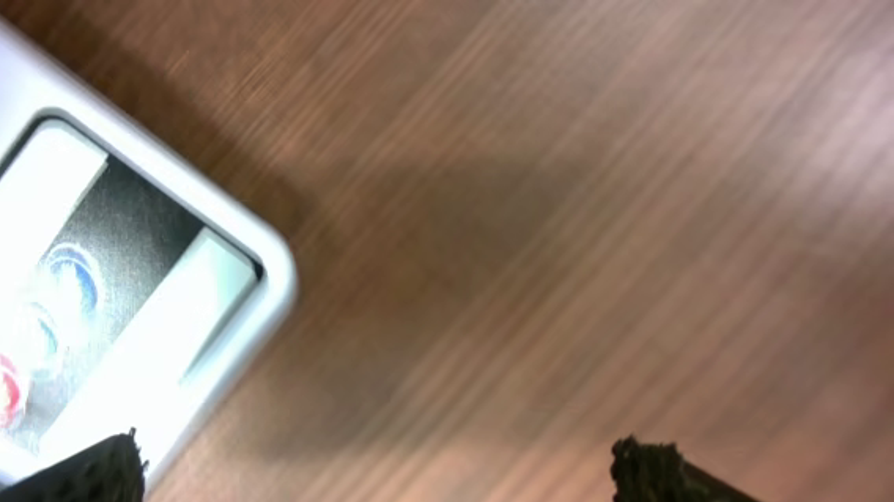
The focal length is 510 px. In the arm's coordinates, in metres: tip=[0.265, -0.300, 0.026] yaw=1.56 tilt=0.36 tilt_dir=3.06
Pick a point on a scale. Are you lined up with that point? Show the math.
Scale: at (92, 282)
Going straight down, the gripper lands at: (384, 396)
Offset right in the image ≈ -0.062 m
Offset up in the image ≈ 0.032 m
Image right, in the arm's axes = (cos(yaw), sin(yaw)) = (cos(1.56), sin(1.56)) = (0.011, 1.000)
Image up, in the arm's axes = (-sin(yaw), cos(yaw)) = (-1.000, 0.011)
Move = offset right × image right + offset up × image up = -0.062 × (0.011, 1.000) + 0.032 × (-1.000, 0.011) = (-0.033, -0.062) m
New position = tip + move = (0.265, -0.300) + (-0.033, -0.062) = (0.232, -0.362) m
Length of the move = √((-0.033)² + (-0.062)²) = 0.070 m
Lined up (within 0.02 m)? 0.070 ≥ 0.02, so no
